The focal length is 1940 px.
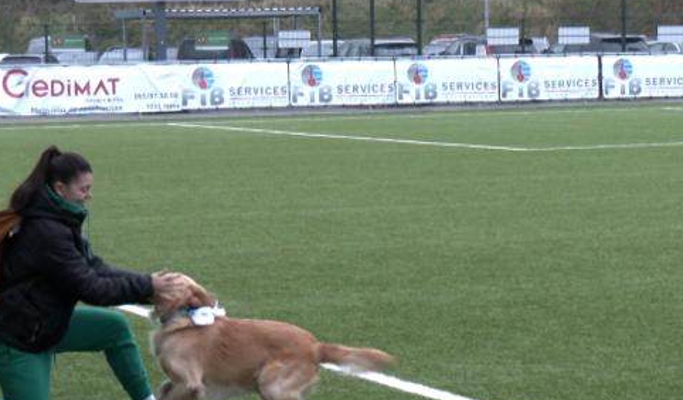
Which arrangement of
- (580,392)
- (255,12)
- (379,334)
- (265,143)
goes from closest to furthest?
(580,392), (379,334), (265,143), (255,12)

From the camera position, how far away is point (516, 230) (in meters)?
16.1

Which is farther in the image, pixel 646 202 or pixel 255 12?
pixel 255 12

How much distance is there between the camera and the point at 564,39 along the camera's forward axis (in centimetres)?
5416

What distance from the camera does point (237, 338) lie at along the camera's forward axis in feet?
25.9

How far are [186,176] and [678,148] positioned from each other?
754 cm

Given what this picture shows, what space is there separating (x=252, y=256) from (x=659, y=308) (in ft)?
13.1

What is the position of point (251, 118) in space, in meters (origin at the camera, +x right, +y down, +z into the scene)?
(-1.76, -1.59, 37.87)

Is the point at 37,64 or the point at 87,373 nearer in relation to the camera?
the point at 87,373

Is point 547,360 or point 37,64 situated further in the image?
point 37,64

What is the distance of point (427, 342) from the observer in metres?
10.5

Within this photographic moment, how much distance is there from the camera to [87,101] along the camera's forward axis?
38.8 m

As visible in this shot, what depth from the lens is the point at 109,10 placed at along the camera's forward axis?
209ft

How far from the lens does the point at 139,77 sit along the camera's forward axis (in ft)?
129

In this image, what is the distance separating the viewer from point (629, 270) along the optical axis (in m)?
13.4

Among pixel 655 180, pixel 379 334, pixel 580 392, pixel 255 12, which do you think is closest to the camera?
pixel 580 392

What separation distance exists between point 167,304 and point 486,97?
112 ft

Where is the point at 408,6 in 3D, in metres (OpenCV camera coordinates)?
(2.13, -6.12, 61.34)

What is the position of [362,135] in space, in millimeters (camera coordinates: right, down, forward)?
(330, -1036, 31142)

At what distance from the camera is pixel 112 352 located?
8.21 metres

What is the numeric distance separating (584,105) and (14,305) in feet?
111

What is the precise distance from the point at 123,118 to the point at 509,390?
2991 centimetres

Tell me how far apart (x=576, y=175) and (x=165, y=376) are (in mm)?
12993
